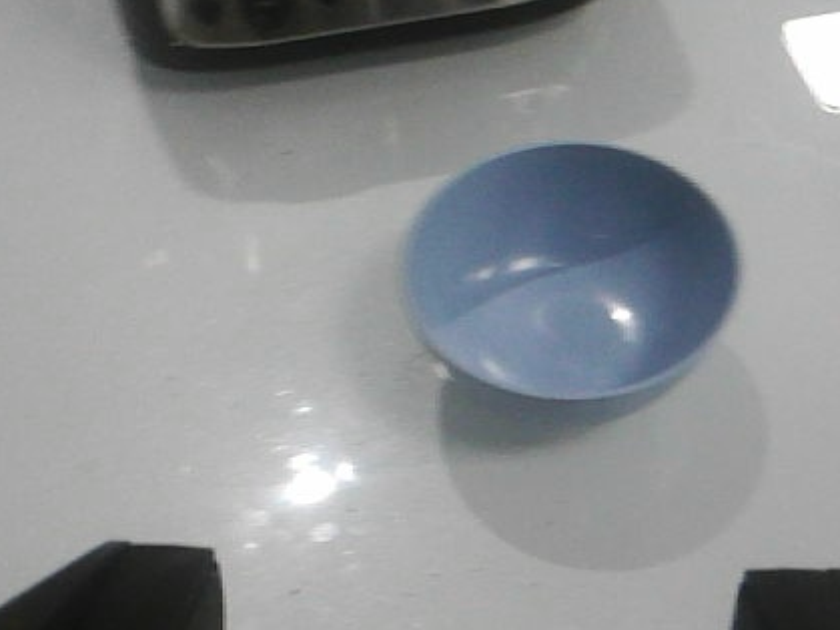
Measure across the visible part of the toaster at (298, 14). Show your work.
Real size ≈ 21.5 cm
Opposite edges: (125, 14), (552, 14)
Size in pixels = 552 - 125 = 427 px
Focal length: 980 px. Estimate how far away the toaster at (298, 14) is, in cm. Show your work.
Depth = focal length * real size / size in pixels = 980 * 21.5 / 427 = 49.3 cm
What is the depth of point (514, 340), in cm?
42.2
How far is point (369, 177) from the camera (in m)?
0.481
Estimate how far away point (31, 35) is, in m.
0.545
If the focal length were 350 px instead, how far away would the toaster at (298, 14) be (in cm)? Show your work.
Depth = focal length * real size / size in pixels = 350 * 21.5 / 427 = 17.6 cm
